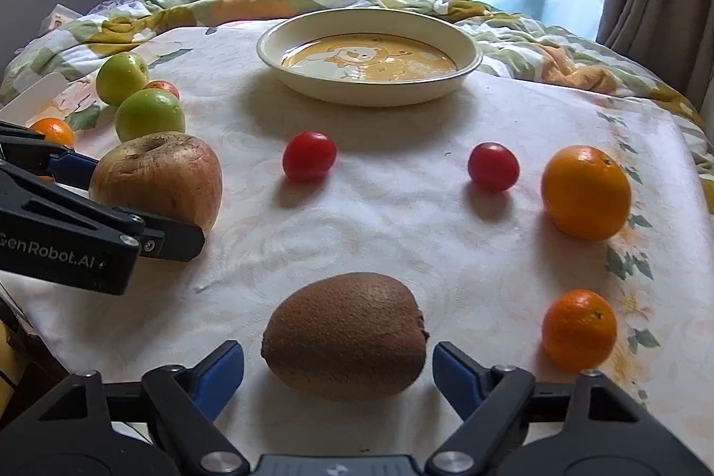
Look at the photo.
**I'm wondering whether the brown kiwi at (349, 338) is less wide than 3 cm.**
no

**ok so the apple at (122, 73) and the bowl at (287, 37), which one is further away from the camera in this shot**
The bowl is the farther one.

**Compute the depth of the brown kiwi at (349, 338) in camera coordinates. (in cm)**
13.0 cm from the camera.

